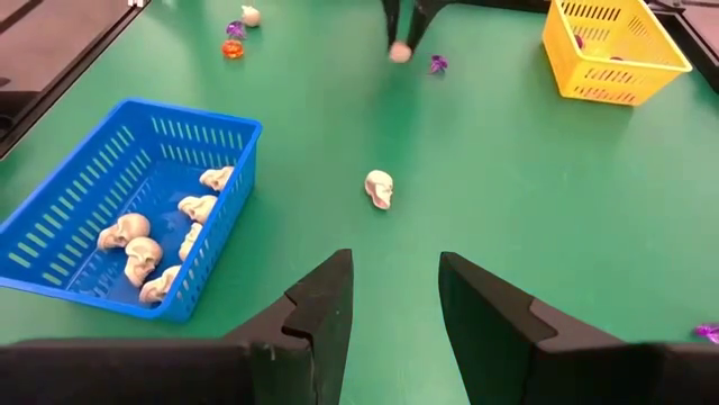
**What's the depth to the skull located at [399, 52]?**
Depth: 40cm.

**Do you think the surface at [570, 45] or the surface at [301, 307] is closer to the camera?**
It looks like the surface at [301, 307] is nearer.

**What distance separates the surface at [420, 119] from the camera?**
Maybe 37cm.

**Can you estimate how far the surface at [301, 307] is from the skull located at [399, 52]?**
That's roughly 38cm.

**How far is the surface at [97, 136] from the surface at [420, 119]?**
I get 27cm.

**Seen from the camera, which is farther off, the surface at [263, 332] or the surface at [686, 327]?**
The surface at [686, 327], I'd say.

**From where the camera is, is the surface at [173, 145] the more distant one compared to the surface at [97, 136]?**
yep

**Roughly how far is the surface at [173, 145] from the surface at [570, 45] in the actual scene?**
roughly 40cm

